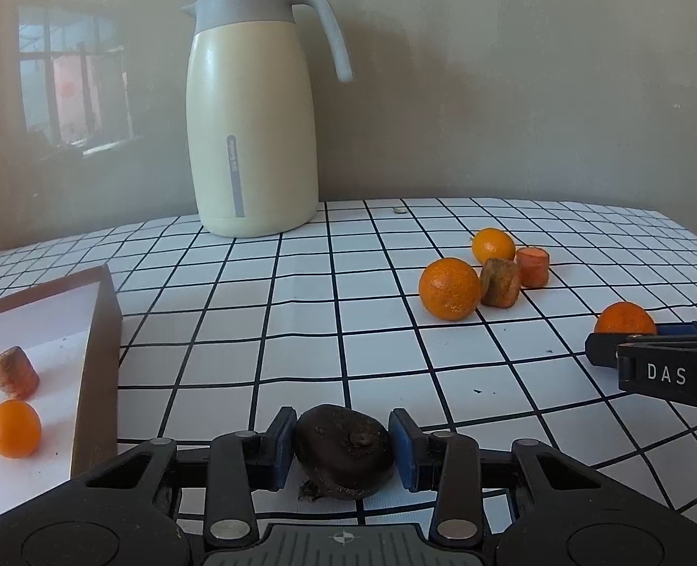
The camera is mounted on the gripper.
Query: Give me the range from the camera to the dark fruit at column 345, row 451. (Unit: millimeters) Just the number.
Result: 121
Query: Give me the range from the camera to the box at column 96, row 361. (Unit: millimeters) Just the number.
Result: 165
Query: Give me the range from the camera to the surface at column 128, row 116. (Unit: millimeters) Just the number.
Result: 428
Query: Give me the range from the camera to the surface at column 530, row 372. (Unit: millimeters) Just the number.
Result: 202
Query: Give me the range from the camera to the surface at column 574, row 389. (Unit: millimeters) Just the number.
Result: 186
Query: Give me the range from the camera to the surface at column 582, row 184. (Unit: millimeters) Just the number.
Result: 518
